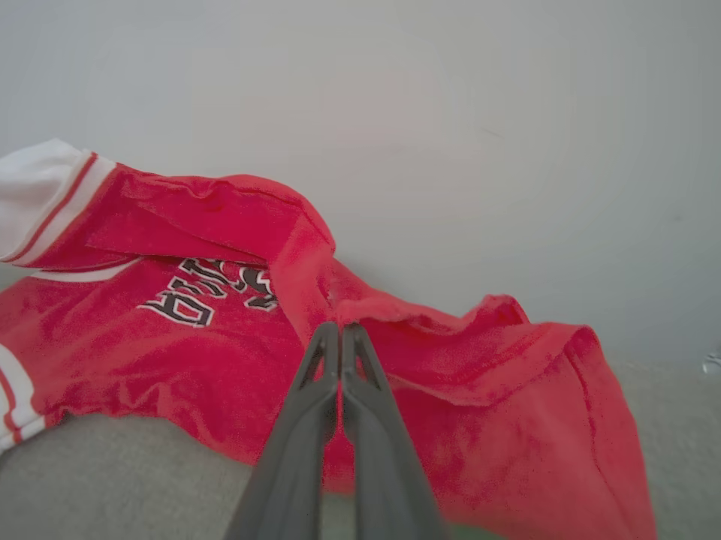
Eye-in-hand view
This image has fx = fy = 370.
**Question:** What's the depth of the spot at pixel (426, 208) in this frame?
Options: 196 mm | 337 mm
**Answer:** 337 mm

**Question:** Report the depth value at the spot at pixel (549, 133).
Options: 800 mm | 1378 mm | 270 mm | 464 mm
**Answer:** 270 mm

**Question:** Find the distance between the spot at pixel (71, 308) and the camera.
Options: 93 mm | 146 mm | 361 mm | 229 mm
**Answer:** 229 mm

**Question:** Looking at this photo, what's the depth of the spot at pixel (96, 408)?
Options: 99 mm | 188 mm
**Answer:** 188 mm

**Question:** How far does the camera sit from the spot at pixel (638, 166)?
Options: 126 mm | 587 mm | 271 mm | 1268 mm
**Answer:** 271 mm

